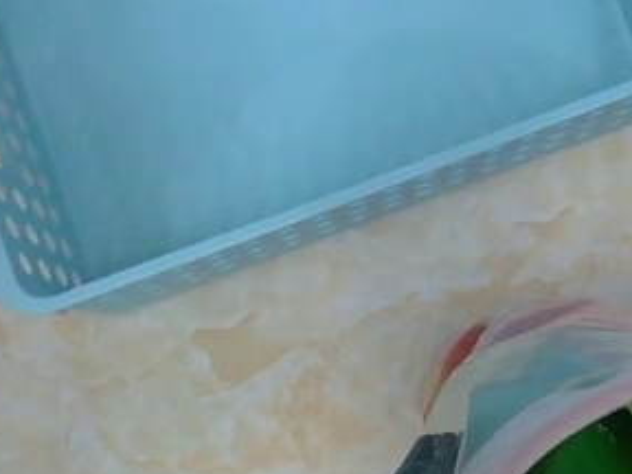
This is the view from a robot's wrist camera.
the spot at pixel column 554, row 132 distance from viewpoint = 0.368 m
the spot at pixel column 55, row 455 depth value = 0.424 m
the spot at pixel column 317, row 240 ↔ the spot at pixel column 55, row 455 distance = 0.147 m
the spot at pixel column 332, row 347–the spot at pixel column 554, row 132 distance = 0.135 m
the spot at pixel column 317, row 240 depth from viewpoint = 0.428 m
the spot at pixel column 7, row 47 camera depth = 0.457 m
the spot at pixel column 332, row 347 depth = 0.421 m
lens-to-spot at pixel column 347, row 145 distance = 0.437 m
